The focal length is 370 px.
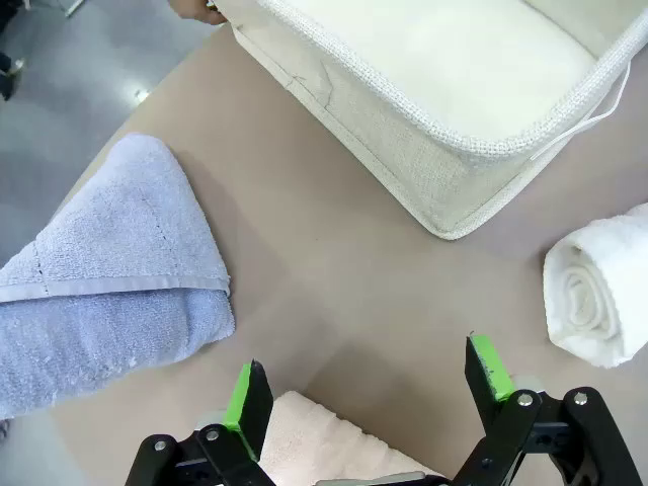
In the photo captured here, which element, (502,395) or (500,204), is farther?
(500,204)

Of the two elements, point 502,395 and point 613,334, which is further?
point 613,334

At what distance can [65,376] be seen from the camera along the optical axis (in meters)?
0.136

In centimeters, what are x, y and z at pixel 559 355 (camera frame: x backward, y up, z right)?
(-20.7, -7.4, 16.2)

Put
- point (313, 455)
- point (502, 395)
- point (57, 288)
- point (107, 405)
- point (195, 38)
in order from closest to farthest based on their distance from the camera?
point (502, 395) → point (57, 288) → point (313, 455) → point (107, 405) → point (195, 38)

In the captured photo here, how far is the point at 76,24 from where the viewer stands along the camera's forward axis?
176.7 centimetres

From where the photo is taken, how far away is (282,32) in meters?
0.157

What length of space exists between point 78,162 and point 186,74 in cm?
164.2

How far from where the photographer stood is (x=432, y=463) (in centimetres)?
21.8

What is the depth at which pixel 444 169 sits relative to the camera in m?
0.130

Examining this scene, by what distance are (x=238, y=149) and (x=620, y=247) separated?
26.6 cm

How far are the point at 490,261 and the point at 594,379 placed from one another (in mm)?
121

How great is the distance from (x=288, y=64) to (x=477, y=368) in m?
0.212

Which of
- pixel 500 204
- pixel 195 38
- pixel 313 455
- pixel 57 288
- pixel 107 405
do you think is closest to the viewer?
pixel 57 288

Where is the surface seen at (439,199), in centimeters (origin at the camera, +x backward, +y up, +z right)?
(-17.1, 2.3, 5.7)

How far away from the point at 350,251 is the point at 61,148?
2.016 m

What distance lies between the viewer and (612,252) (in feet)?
0.461

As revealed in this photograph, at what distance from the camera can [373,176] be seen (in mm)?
251

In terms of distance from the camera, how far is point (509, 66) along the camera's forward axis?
0.756 feet

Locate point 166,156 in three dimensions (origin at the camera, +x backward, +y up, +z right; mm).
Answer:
(-254, 69, -117)

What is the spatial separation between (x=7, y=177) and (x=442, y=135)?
8.707ft

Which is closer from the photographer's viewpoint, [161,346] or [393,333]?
[161,346]

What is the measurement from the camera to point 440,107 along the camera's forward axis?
0.239 meters
